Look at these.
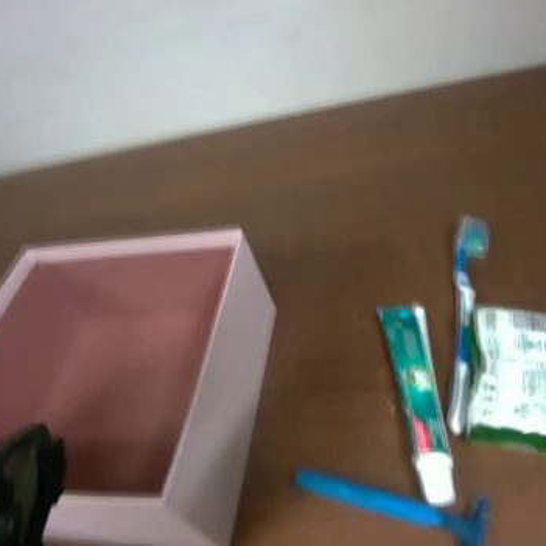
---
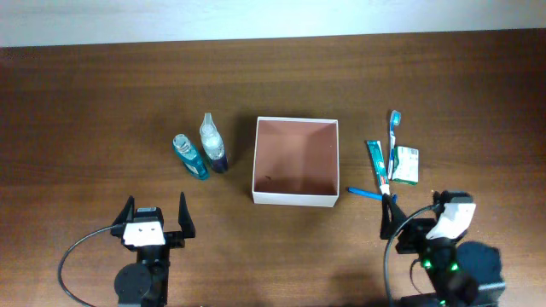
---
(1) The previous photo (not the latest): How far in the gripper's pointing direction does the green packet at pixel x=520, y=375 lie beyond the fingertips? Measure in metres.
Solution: roughly 0.175 m
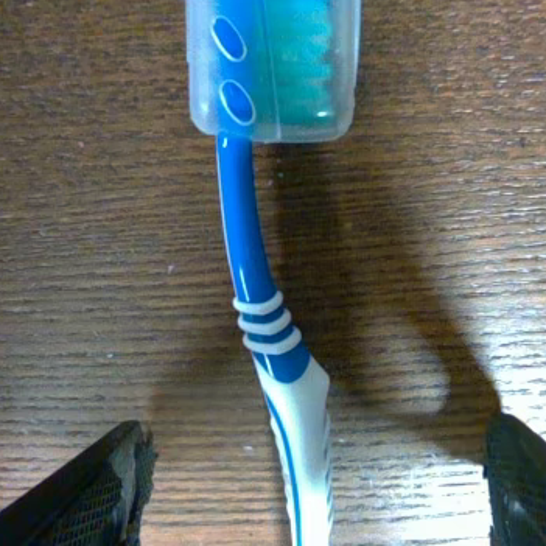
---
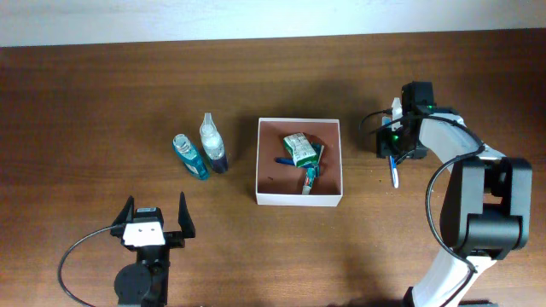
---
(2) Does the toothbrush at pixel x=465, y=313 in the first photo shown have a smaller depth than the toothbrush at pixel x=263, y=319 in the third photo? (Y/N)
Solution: N
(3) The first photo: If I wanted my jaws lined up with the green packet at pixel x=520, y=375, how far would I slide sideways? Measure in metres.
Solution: right 0.132 m
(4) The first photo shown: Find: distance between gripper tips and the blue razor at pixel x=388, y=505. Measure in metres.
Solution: roughly 0.229 m
